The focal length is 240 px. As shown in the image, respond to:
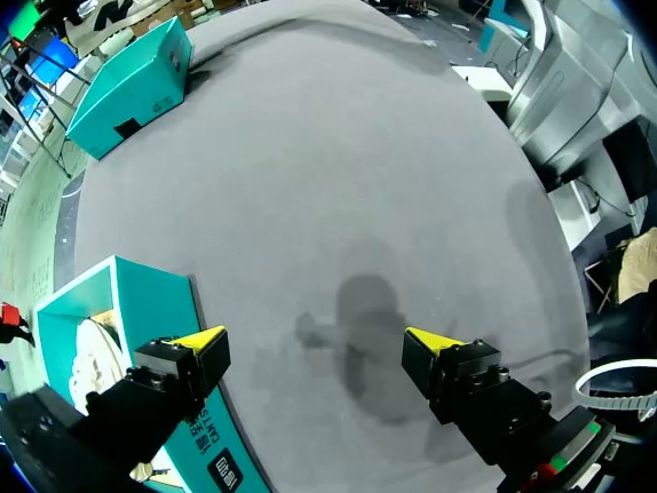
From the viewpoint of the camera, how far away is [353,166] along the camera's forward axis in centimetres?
33.1

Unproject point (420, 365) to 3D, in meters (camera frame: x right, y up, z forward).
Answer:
(0.040, -0.051, 0.090)

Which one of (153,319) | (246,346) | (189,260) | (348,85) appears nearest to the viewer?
(153,319)

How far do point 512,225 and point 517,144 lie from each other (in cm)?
19.2

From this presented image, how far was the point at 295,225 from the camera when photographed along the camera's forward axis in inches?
12.28

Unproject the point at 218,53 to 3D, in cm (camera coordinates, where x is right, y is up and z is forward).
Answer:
(-30.1, 52.8, 45.1)

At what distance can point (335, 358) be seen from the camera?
0.268 metres

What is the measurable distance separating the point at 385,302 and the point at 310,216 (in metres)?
0.144

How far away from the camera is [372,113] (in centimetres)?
35.6

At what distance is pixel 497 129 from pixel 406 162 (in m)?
0.235

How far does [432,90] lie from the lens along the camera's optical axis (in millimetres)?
370

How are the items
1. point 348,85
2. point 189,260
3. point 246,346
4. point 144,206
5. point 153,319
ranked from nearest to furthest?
point 153,319 < point 246,346 < point 189,260 < point 144,206 < point 348,85

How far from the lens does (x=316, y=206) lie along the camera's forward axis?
31.7 centimetres

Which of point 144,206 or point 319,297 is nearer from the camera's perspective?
point 319,297

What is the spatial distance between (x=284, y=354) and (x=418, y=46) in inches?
27.70

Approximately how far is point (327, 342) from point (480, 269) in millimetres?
225

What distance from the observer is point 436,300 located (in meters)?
0.279

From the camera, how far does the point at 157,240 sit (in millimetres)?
317

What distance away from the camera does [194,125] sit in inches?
14.75

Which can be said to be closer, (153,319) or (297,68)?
(153,319)

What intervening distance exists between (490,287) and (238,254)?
347 mm

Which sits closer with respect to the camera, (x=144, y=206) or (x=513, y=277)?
(x=513, y=277)

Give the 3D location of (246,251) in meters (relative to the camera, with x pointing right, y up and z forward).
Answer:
(-0.108, -0.006, 0.307)
